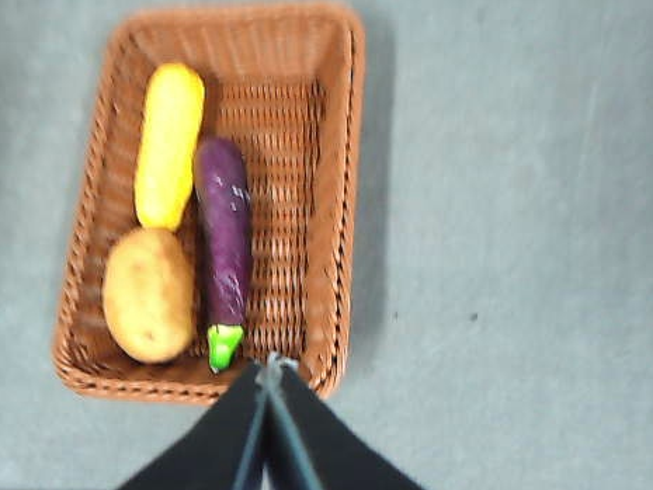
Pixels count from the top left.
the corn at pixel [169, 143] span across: 4.0 centimetres.
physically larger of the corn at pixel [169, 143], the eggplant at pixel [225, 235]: The eggplant.
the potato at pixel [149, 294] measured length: 9.0 centimetres.
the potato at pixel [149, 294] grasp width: 6.1 centimetres.
